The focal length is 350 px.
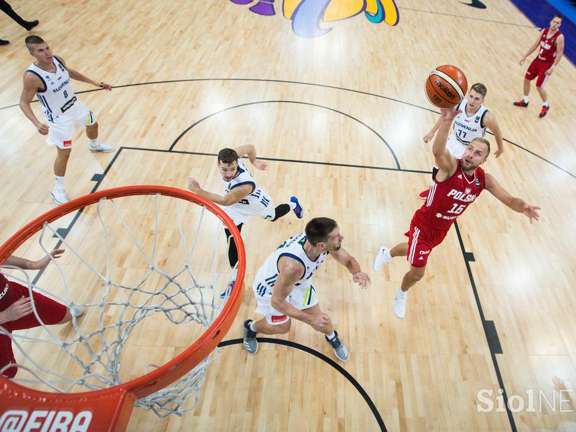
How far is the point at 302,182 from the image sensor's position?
485 centimetres

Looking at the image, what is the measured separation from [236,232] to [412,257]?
1732mm

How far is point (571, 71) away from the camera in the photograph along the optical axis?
8.15 m

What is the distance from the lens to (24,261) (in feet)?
8.41

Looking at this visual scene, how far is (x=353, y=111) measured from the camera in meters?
6.26

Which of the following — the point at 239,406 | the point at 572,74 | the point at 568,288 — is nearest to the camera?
the point at 239,406

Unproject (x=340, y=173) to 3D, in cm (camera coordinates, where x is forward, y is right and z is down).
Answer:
(503, 75, -61)

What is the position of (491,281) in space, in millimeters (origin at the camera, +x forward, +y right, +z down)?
(3851, 2239, 721)

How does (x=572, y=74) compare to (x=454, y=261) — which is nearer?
(x=454, y=261)

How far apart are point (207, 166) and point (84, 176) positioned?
1.59m

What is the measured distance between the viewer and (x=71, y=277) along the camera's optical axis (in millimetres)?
3658

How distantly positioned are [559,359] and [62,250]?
430cm

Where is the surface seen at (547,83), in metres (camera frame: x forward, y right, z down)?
(7.60, 5.67, -2.89)

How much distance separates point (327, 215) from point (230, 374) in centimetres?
216

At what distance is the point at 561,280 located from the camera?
3901mm

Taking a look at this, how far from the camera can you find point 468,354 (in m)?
3.27

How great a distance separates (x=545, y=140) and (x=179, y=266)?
6166 mm

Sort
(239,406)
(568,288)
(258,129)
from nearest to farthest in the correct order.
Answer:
(239,406)
(568,288)
(258,129)

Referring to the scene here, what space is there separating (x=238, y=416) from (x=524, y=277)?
336cm

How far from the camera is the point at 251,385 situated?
2989 mm

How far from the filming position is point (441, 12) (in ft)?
33.9

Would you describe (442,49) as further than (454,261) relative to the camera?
Yes
